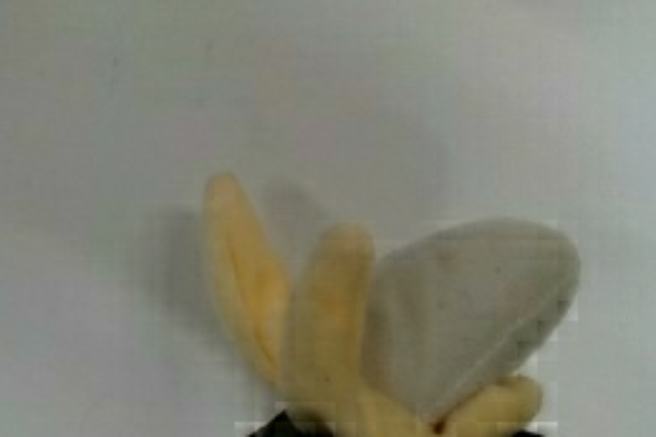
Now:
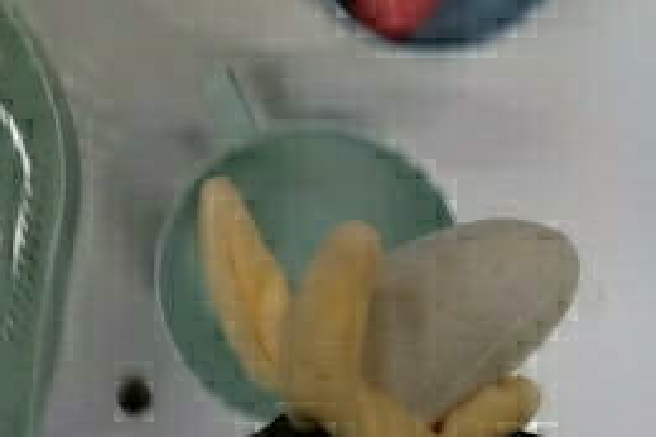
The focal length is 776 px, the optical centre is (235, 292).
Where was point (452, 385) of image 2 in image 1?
moved
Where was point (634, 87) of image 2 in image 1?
out of view
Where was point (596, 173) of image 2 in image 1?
out of view
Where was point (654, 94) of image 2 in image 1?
out of view
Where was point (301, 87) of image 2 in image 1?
out of view
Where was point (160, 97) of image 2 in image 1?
out of view
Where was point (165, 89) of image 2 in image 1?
out of view
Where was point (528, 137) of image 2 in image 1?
out of view
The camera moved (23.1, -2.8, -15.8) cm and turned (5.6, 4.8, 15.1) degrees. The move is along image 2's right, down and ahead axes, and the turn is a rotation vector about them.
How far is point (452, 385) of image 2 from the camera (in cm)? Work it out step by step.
In image 1: it moved, so can't triangulate
Estimated depth ≈ 15.8 cm
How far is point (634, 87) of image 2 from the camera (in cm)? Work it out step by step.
In image 1: out of view, so can't triangulate
Estimated depth ≈ 39.2 cm
